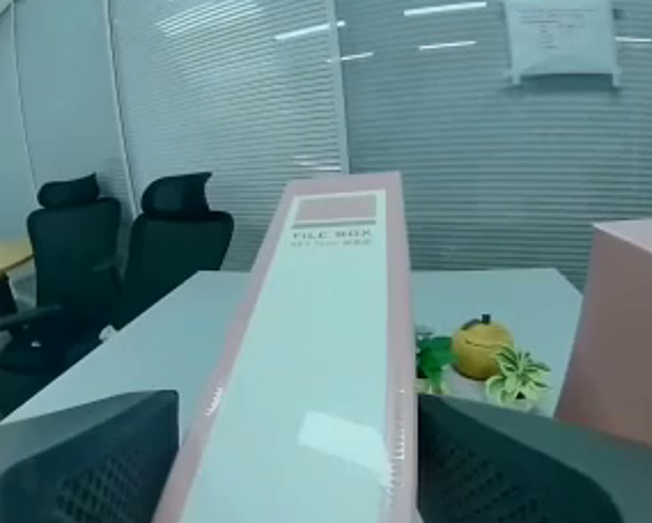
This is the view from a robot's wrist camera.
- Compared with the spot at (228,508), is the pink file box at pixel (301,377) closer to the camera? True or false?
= False
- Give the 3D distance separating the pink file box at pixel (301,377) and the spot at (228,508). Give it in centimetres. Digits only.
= 3.7
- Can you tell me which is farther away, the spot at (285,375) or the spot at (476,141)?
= spot at (476,141)
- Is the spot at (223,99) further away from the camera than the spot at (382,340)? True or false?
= True
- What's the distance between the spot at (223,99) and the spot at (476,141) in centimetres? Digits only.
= 92.0
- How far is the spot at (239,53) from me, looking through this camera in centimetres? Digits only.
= 111.6
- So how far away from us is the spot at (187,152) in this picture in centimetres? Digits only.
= 135.2
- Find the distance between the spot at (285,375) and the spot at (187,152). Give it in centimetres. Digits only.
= 147.0
